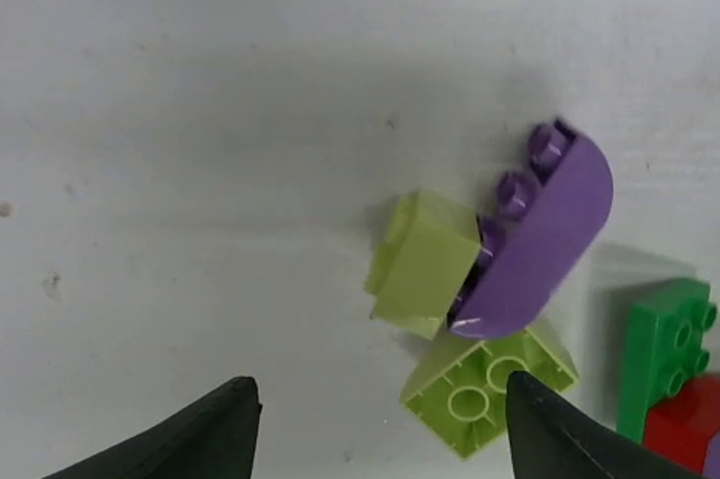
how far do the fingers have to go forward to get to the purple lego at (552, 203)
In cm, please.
approximately 3.8 cm
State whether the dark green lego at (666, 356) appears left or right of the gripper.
right
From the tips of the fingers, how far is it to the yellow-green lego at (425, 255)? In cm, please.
approximately 3.7 cm
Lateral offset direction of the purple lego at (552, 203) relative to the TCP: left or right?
right
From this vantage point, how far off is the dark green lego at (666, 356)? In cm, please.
approximately 18.1 cm
